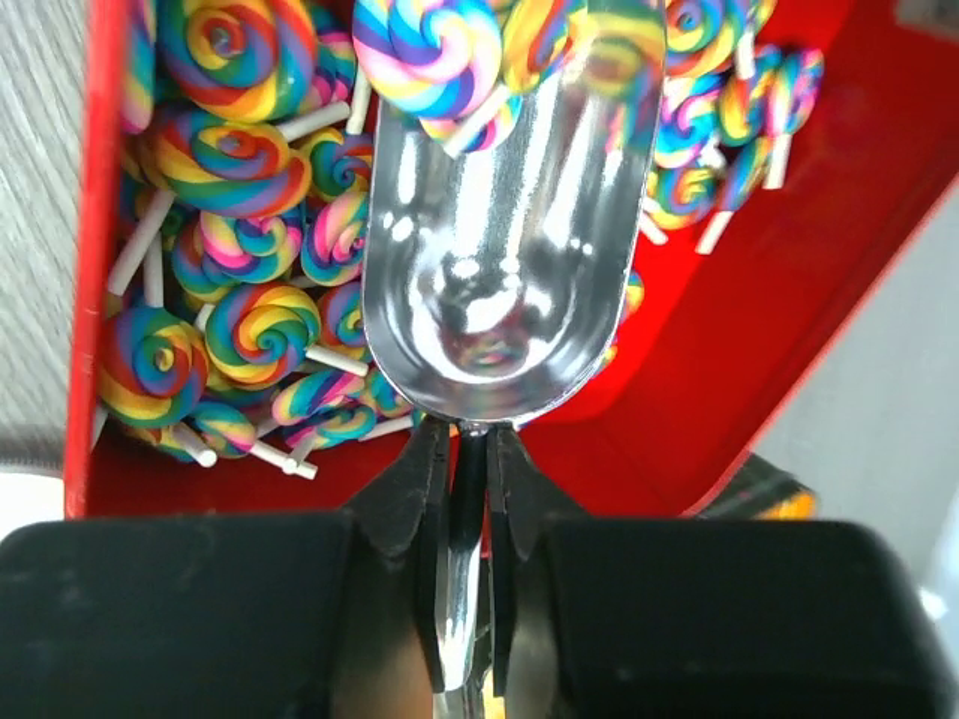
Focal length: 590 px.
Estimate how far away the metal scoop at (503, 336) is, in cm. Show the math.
Physical span ~ 5.4 cm
Edge pixels: (364, 314), (602, 353)
Span in the image = sqrt((602 - 364)**2 + (353 - 314)**2) = 241 px
Distance = focal length * physical span / span in the image = 590 * 5.4 / 241 = 13.2 cm
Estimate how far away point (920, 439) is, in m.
0.431
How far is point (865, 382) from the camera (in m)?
0.352
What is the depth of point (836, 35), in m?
0.173
